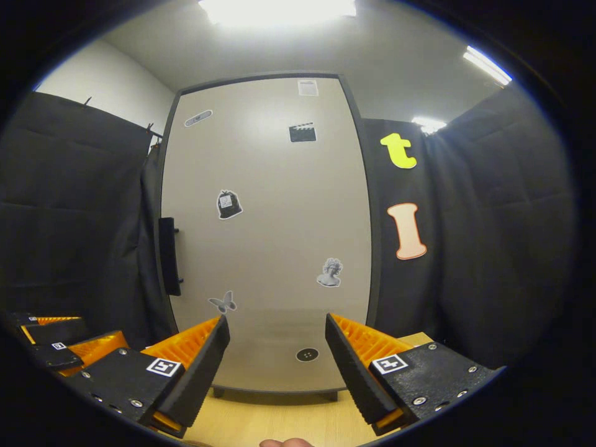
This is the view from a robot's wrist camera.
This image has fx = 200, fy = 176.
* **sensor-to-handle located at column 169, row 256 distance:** 26.7cm
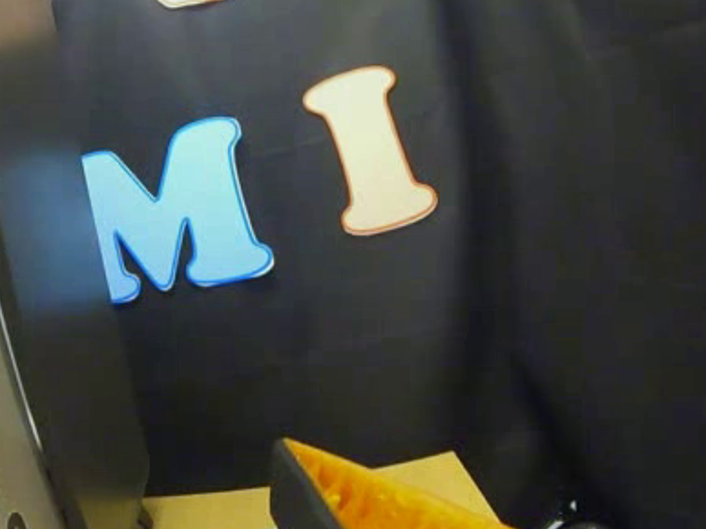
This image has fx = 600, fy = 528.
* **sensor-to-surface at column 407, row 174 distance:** 99.1cm
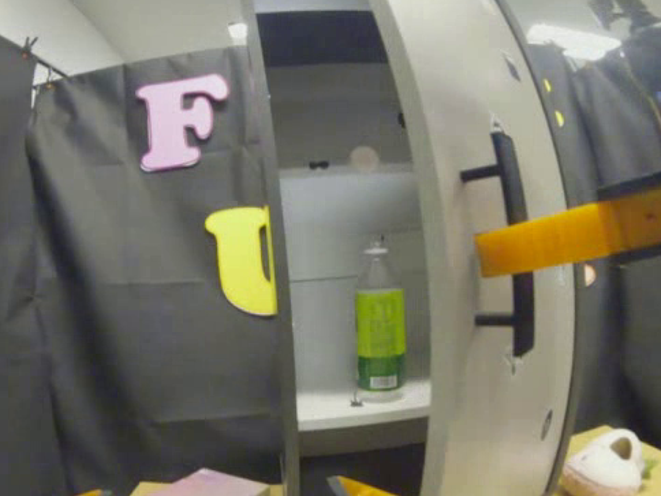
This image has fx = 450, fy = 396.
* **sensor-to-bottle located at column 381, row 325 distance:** 53.1cm
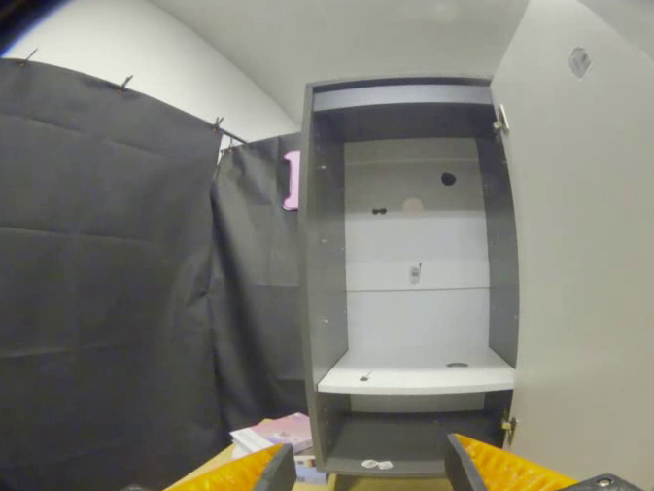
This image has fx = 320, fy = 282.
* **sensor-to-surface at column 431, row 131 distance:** 71.9cm
